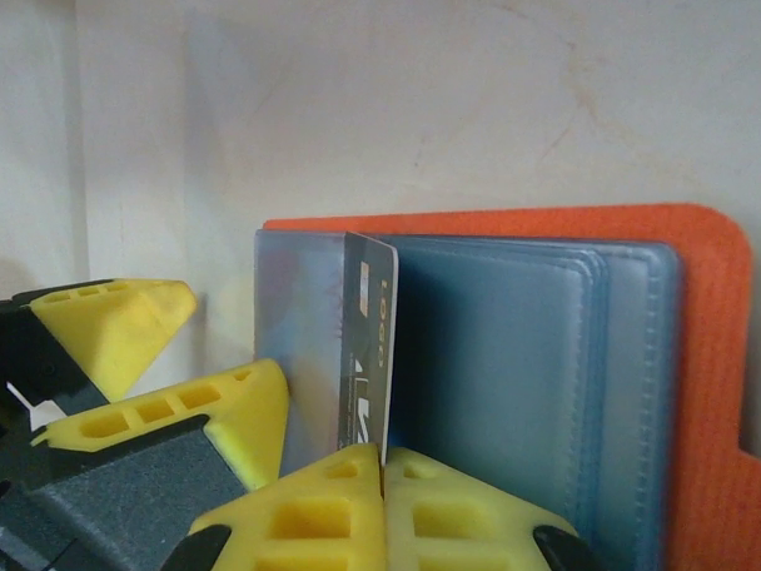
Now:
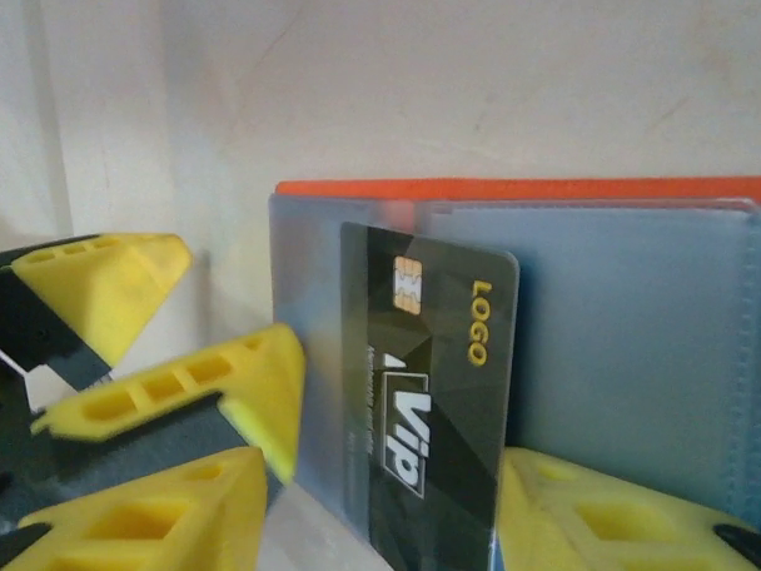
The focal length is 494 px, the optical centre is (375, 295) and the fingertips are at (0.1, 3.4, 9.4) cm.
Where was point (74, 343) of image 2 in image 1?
[80, 380]
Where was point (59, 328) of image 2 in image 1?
[67, 365]
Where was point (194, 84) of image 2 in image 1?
[200, 141]
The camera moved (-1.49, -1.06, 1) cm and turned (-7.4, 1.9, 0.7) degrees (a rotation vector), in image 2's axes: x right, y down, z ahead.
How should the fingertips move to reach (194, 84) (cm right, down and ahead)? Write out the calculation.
Same point in image 1: (200, 141)
Lens distortion: small
Corrected for the turn = (200, 141) rotated by (7.4, -1.9, -0.7) degrees = (169, 68)
Parallax in x = 169 - 194 = -25 px
Pixels from centre = 169 - 375 = -206 px
Depth = (focal length * move right - pixels from centre * move ahead) / parallax = (494 * (-1.49) - (-206) * 1) / (-25) = (-736.06 - (-206)) / (-25) = -530.06 / (-25) = 21.2 cm
Right of the camera: about -7.9 cm
Down from the camera: about -9.2 cm
From the fingertips = (right, down, depth) - fingertips = (-7.9, -9.2, 21.2) - (0.1, 3.4, 9.4) = (-8.0, -12.6, 11.8) cm
Would closing now pinch that exact spot? no
